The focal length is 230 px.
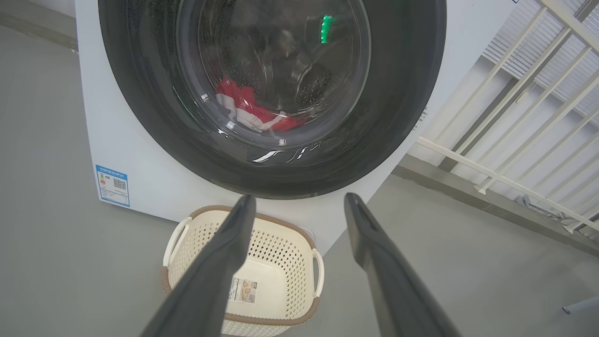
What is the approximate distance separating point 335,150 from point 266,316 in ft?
1.257

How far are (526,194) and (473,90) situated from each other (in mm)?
886

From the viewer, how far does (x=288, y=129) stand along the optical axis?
0.478 m

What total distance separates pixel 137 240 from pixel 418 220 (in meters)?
1.078

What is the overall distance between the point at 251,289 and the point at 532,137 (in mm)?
1715

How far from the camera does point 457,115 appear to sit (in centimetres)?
130.0

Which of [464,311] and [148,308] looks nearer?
[148,308]

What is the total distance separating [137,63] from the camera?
0.335 metres

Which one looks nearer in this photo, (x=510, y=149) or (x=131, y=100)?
(x=131, y=100)

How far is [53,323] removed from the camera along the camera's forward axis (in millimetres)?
352

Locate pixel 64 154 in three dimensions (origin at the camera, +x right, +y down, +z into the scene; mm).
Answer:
(-653, -23, 604)

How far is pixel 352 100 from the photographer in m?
0.389

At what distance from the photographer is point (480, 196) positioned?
1423 mm

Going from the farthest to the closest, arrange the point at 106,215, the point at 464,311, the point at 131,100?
the point at 464,311
the point at 106,215
the point at 131,100

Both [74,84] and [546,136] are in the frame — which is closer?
[74,84]

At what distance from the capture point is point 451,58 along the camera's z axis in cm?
34.9

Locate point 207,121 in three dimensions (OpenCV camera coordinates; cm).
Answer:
(-16.7, -7.5, 41.5)

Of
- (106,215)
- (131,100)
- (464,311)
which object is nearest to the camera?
(131,100)

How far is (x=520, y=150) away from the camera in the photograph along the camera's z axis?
132.2 centimetres

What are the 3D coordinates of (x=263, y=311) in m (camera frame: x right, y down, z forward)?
(-0.077, 0.323, 0.487)

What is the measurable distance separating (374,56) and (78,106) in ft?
3.080

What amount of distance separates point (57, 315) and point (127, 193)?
248 millimetres

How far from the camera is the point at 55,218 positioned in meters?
0.482
